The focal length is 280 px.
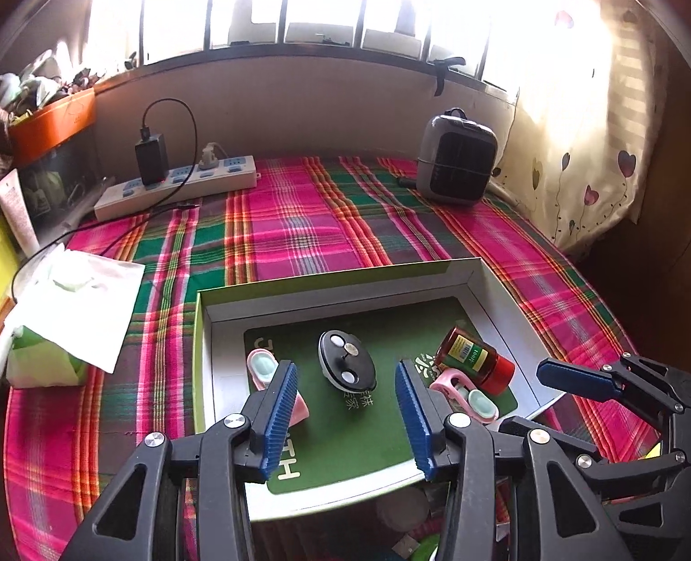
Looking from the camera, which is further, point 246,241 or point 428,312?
point 246,241

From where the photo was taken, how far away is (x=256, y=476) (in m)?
0.060

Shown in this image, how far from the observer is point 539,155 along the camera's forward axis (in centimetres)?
47.4

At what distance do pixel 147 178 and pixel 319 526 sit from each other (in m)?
0.436

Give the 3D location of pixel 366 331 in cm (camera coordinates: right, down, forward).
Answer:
(1.6, 3.9, 20.8)

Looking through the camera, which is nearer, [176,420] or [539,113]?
[176,420]

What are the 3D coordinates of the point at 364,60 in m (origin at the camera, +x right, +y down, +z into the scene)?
(0.035, -0.414, 0.401)

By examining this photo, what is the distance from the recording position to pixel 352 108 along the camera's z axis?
460 mm

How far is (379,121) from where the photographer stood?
1.593ft

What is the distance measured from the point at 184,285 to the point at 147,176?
221 millimetres

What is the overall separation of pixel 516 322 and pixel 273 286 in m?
0.198

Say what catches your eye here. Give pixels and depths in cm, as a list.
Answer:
- black round lid (347, 362): 16.7 cm
- shallow cardboard tray (473, 278): 25.0 cm

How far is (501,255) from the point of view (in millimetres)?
320

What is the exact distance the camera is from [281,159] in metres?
0.453

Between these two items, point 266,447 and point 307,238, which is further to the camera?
point 307,238

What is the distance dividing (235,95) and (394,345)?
49.3 centimetres

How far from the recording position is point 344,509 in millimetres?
109

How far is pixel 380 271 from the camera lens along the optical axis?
0.214 meters
